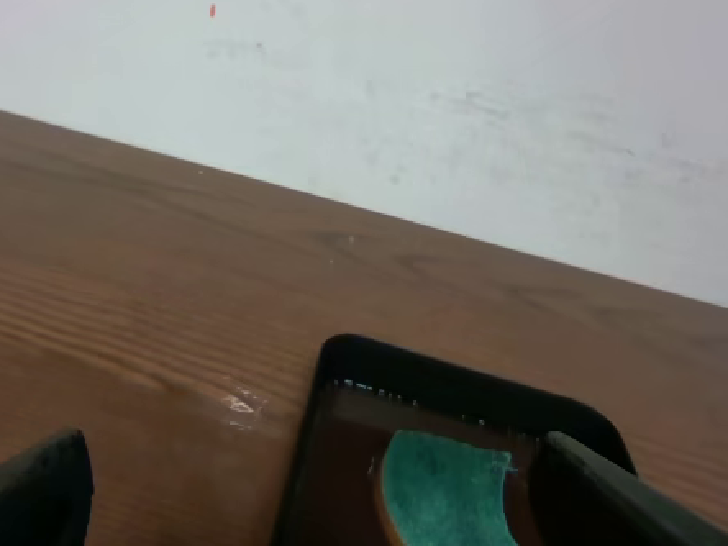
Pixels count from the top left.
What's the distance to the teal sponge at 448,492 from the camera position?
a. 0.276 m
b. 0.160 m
a
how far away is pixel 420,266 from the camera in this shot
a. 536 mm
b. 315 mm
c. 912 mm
a
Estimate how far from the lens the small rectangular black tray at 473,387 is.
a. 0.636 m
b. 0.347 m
b
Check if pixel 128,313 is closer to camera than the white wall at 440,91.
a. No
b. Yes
b
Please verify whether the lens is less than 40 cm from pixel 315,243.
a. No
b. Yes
a
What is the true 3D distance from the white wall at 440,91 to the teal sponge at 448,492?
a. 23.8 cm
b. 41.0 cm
b
